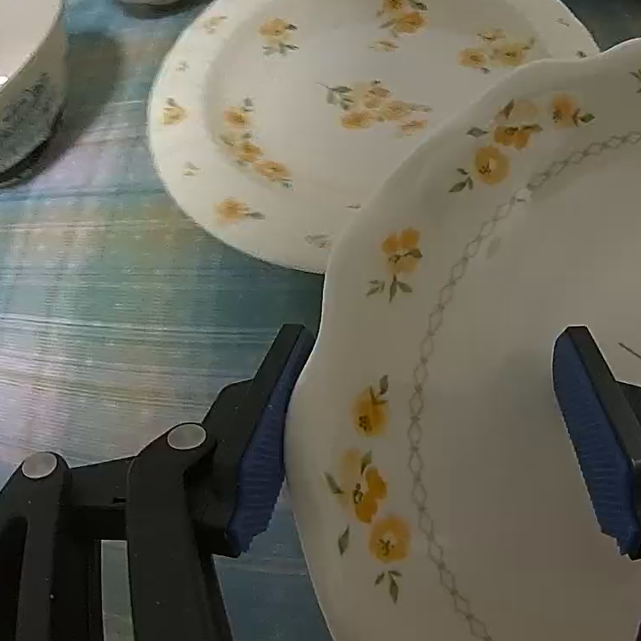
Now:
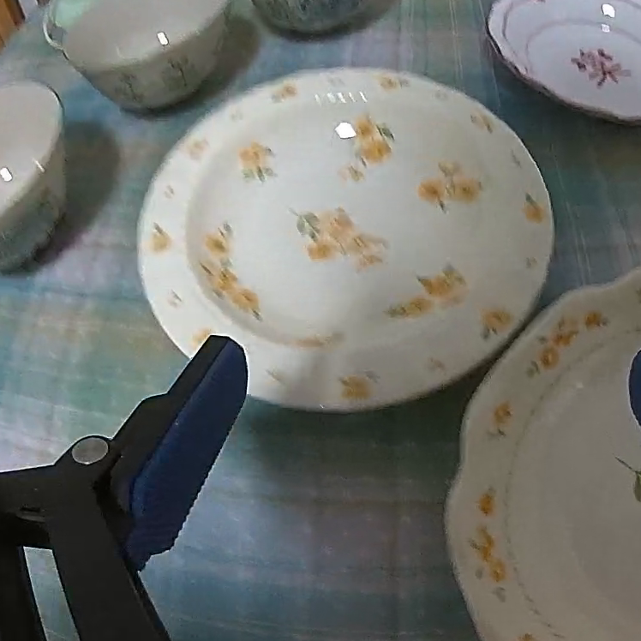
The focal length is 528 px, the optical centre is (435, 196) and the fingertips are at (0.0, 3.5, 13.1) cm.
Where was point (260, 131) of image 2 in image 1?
[281, 6]
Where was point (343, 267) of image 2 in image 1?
[380, 134]
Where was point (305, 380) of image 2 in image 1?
[346, 241]
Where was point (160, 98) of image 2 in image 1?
out of view
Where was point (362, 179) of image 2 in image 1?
[395, 50]
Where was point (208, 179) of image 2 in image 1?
[226, 53]
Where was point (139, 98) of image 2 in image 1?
out of view
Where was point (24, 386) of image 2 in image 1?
[17, 304]
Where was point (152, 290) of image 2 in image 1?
[164, 165]
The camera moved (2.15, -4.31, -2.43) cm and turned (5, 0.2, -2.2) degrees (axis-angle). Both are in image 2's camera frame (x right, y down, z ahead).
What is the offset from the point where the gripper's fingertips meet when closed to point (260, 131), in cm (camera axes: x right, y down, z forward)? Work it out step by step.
Same point in image 1: (281, 6)
Lens distortion: too large to triangulate
Depth by eye ≈ 28.8 cm
Right of the camera ≈ -10.0 cm
Down from the camera ≈ -3.7 cm
From the fingertips = (right, down, depth) - fingertips = (-10.0, -3.7, 28.8) - (0.0, 3.5, 13.1) = (-10.0, -7.2, 15.7) cm
Would the fingertips close on that exact spot? no
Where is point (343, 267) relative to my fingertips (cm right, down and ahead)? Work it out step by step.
Same point in image 1: (380, 134)
Lens distortion: small
Without the rotation = (380, 134) rotated by (-5, -0.2, 2.2) degrees = (380, 178)
Parallax in y = 178 - 267 = -89 px
Pixels from centre = 178 - 196 = -18 px
Depth = (focal length · move down - pixels from centre · move ahead) / parallax = (528 · (-4.31) - (-18) · (-2.43)) / (-89) = (-2275.68 - 43.74) / (-89) = -2319.42 / (-89) = 26.1 cm
Right of the camera = (x - centre x) · depth / focal length = (343 - 435) · 26.1 / 528 = -4.5 cm
Down from the camera = (y - centre y) · depth / focal length = (267 - 196) · 26.1 / 528 = 3.5 cm
From the fingertips = (right, down, depth) - fingertips = (-4.5, 3.5, 26.1) - (0.0, 3.5, 13.1) = (-4.5, 0.0, 13.0) cm
Would the fingertips close on that exact spot? no
